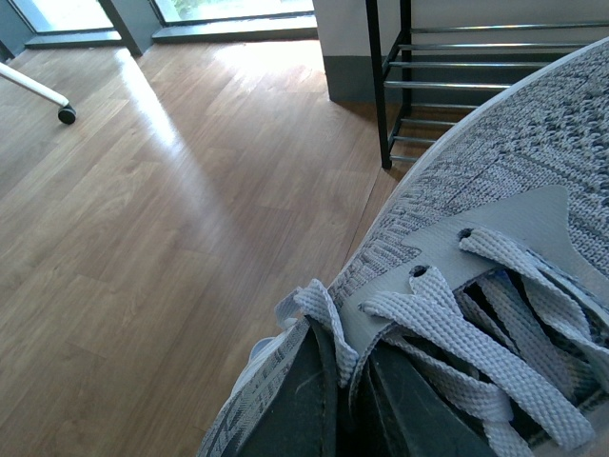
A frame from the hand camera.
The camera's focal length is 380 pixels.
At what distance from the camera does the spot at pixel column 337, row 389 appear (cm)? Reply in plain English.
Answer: Measured from the camera, the spot at pixel column 337, row 389 is 7.0 cm away.
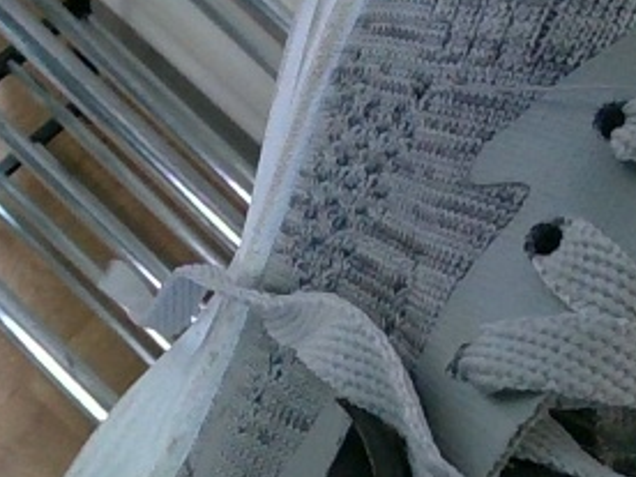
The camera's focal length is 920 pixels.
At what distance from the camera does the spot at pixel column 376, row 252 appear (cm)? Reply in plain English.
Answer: Measured from the camera, the spot at pixel column 376, row 252 is 9.9 cm away.
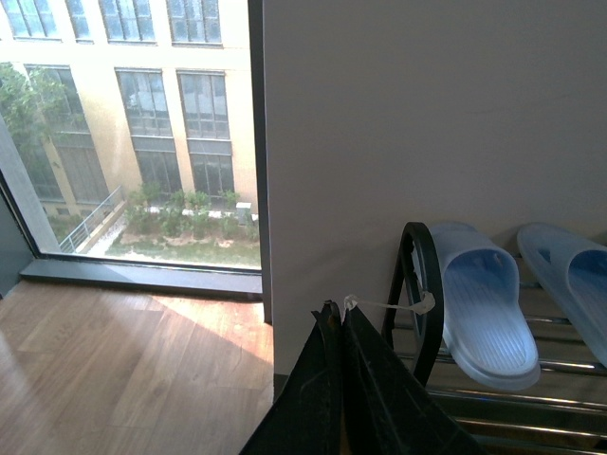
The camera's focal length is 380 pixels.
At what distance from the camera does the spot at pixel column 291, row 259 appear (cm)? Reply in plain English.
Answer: Measured from the camera, the spot at pixel column 291, row 259 is 57.7 cm away.
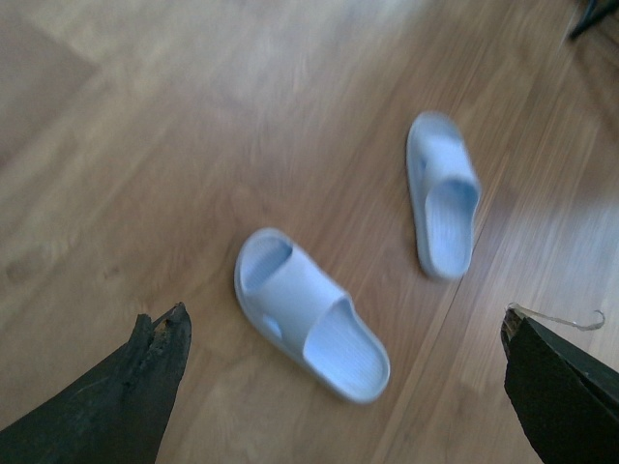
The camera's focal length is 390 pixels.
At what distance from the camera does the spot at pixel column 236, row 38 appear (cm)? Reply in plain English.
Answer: Measured from the camera, the spot at pixel column 236, row 38 is 52.2 cm away.
